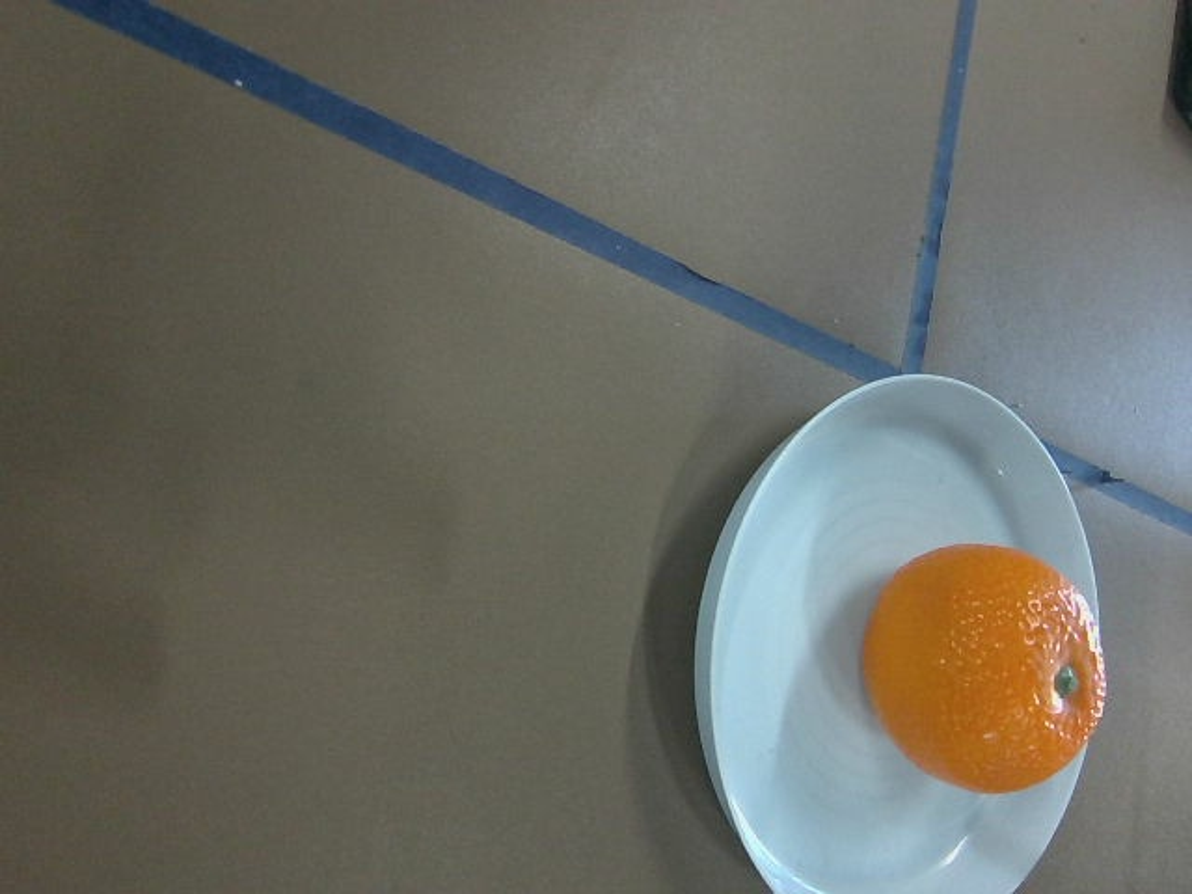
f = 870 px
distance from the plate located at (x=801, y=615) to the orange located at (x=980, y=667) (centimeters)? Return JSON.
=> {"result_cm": 5.5}
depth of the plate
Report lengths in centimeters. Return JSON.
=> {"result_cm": 28.2}
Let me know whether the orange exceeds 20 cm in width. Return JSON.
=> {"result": false}
